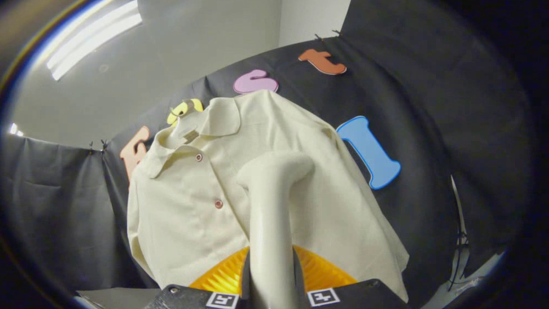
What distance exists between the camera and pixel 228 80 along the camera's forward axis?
0.85 metres

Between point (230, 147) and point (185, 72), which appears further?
point (185, 72)

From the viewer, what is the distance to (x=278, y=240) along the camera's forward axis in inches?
4.31

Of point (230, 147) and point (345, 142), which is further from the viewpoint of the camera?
point (345, 142)

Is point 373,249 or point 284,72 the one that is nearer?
point 373,249

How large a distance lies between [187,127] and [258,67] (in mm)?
700

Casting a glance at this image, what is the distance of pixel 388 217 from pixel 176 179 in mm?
635

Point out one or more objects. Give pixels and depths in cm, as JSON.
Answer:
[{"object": "garment steamer", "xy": [272, 223], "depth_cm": 12.0}, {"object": "shirt", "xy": [192, 207], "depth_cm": 25.8}]

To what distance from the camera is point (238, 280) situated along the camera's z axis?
76mm

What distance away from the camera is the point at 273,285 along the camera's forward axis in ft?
0.26

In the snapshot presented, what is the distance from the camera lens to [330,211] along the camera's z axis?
0.23 metres

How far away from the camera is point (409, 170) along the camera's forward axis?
20.99 inches

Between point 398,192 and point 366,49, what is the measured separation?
96.0cm

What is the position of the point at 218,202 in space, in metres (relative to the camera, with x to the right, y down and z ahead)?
(-0.086, 0.082, 0.255)

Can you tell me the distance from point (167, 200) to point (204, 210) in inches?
3.32

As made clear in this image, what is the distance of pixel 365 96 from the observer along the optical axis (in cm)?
70.3

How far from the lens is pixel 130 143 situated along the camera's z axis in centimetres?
74.1

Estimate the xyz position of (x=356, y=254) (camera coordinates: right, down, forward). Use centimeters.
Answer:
(11.4, 15.4, 19.1)
